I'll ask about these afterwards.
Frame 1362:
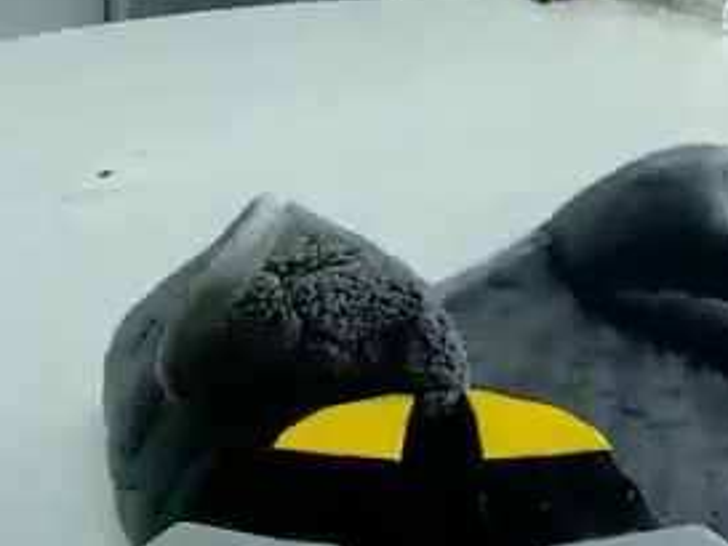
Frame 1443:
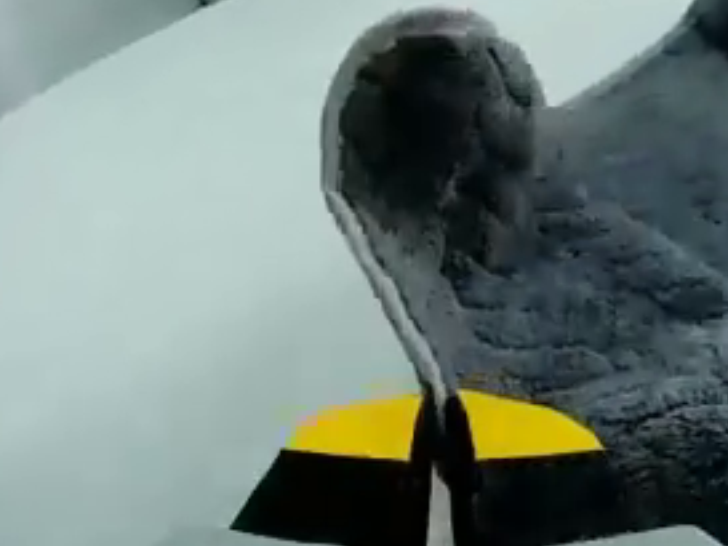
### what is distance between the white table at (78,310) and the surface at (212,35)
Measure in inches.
20.3 inches

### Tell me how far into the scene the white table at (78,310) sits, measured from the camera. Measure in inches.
11.5 inches

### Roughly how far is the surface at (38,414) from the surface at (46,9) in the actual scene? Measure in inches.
94.5 inches

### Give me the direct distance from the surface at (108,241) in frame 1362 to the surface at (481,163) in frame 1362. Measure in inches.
8.9 inches

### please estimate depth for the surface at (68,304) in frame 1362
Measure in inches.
8.8 inches

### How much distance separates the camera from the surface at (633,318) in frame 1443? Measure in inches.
6.4 inches

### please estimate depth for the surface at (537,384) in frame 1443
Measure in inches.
6.1 inches

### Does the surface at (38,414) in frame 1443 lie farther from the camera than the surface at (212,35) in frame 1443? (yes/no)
No

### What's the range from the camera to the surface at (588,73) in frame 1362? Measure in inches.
21.6 inches

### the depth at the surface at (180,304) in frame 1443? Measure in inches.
10.4 inches

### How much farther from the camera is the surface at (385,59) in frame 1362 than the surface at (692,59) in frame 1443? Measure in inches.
12.3 inches

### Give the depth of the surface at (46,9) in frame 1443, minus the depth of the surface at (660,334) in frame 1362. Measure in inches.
69.7 inches

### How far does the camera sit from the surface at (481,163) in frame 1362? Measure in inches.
13.6 inches

